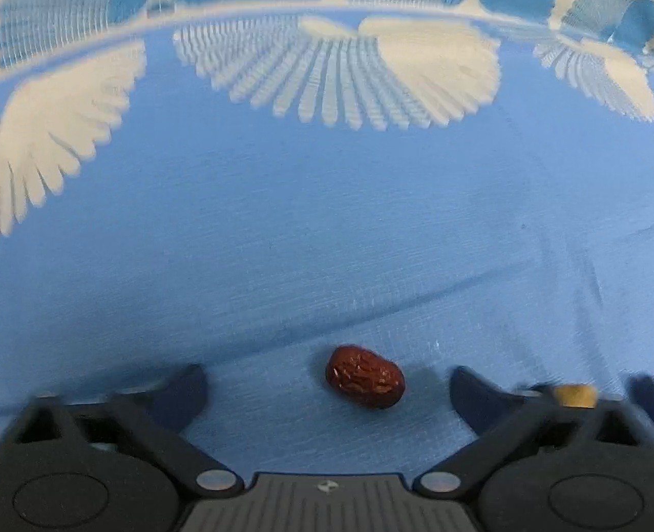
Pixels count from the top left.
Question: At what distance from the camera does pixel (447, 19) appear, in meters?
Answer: ~0.303 m

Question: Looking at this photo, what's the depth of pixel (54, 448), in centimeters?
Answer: ~5.7 cm

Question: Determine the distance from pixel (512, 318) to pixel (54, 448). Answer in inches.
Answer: ~7.4 in

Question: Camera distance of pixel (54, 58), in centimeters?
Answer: ~21.3 cm

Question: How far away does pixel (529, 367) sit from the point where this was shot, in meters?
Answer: ~0.160 m

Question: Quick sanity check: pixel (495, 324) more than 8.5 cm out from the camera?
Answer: yes

